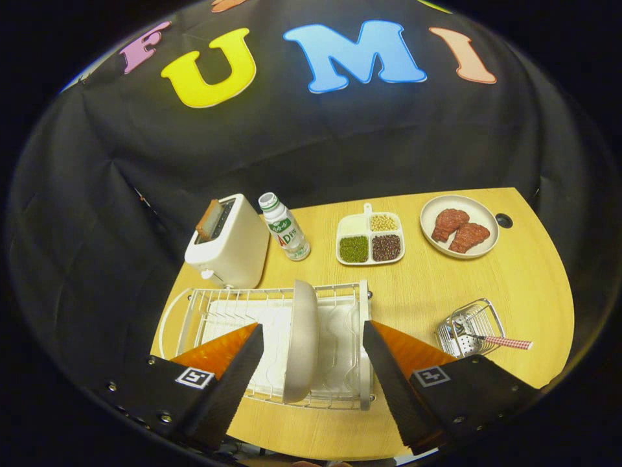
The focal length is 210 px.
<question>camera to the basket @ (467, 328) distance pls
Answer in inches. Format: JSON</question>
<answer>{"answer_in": 9.7}</answer>
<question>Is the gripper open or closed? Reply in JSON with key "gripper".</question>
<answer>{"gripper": "open"}</answer>
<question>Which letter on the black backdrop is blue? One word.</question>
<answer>M</answer>
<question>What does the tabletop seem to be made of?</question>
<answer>The tabletop seems to be made of light wood.</answer>
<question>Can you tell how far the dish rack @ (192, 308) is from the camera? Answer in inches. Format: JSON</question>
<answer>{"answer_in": 16.2}</answer>
